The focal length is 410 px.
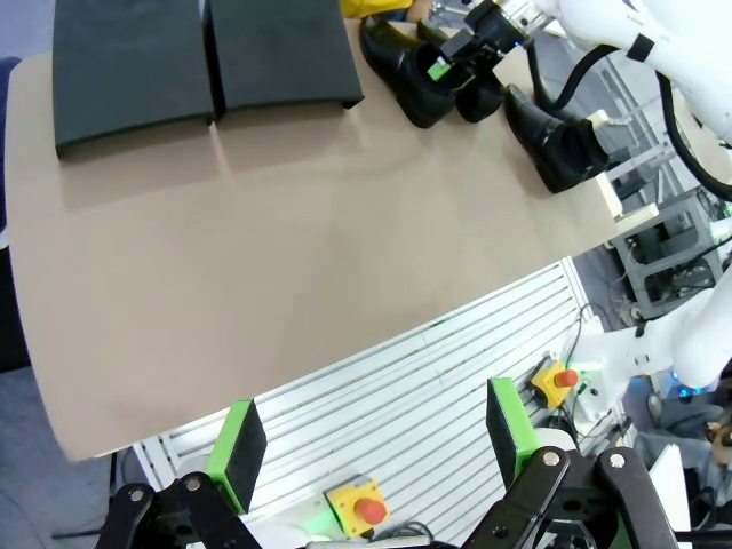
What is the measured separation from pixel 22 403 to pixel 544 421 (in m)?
1.416

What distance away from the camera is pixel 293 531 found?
1.766ft

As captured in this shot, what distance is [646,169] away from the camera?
2268 mm

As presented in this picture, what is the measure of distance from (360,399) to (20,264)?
55.7 cm

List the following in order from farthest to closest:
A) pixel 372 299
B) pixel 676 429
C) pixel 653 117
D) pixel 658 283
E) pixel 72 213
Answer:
pixel 653 117
pixel 658 283
pixel 676 429
pixel 372 299
pixel 72 213

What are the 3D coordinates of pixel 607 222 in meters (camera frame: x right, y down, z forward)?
(0.605, -0.147, 0.926)

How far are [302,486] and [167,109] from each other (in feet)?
1.906

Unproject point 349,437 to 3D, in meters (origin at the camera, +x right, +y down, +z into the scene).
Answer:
(-0.031, 0.260, 0.658)

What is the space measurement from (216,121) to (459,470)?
2.401ft

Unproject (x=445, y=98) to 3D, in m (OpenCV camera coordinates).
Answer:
(0.131, -0.308, 0.654)

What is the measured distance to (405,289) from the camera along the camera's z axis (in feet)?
1.996

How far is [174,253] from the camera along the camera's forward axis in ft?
1.565

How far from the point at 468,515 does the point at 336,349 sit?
1.534 feet

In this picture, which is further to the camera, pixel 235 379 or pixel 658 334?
pixel 658 334

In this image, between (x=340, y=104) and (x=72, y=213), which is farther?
(x=340, y=104)

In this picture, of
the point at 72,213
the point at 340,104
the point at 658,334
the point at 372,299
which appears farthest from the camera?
the point at 658,334

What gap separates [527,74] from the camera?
946 millimetres

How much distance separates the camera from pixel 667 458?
0.867 meters

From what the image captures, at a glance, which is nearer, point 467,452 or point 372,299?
point 372,299

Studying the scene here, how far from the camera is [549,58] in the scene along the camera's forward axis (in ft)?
9.496

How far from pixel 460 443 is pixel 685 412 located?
2.293 m

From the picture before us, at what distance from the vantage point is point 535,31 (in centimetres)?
54.1

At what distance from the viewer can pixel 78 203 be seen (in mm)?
433
